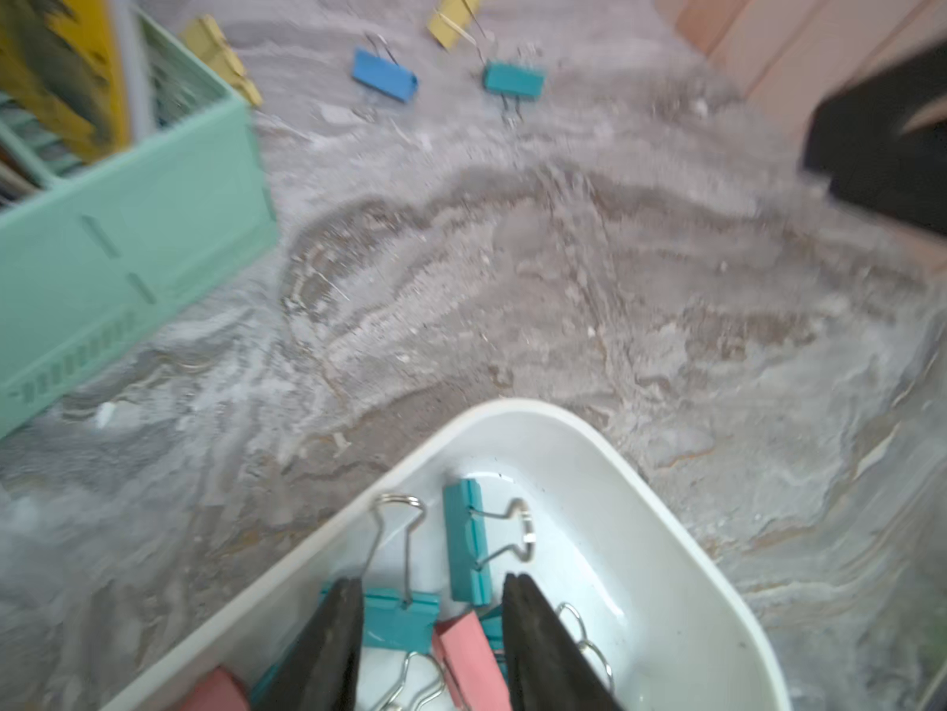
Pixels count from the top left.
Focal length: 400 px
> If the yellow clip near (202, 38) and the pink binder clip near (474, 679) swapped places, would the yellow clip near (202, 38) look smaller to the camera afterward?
no
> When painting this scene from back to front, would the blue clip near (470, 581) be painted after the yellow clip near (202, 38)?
yes
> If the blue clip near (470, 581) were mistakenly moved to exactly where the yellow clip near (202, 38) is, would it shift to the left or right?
left
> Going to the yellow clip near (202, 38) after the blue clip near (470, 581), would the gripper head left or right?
left
